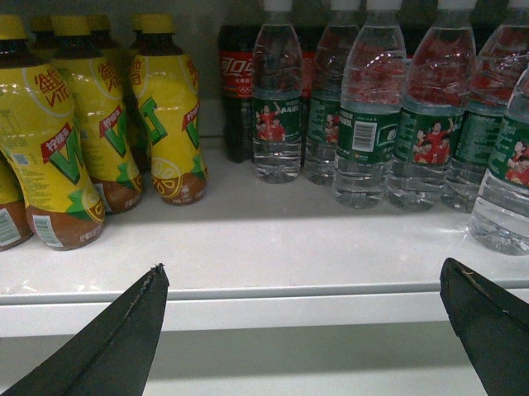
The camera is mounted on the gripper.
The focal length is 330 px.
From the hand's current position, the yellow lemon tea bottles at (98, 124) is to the left.
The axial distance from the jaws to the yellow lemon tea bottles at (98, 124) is 25 cm.
